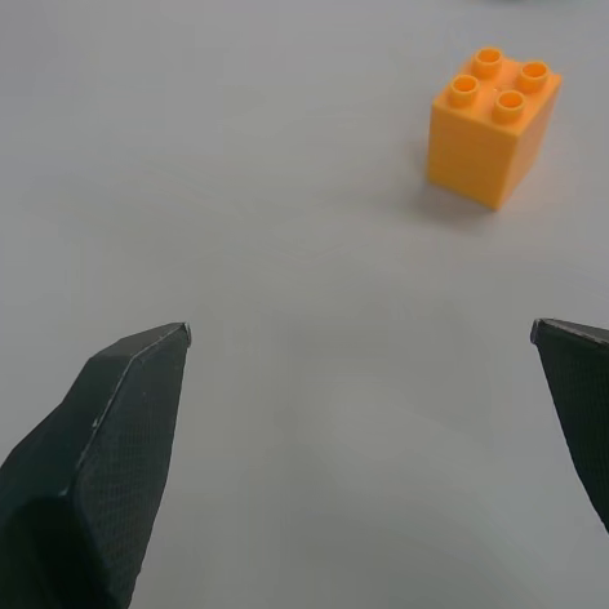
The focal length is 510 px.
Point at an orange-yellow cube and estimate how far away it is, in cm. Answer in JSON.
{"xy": [494, 127], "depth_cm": 16.2}
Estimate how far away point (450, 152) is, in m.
0.18
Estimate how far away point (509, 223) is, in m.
0.18
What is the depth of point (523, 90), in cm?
16.6
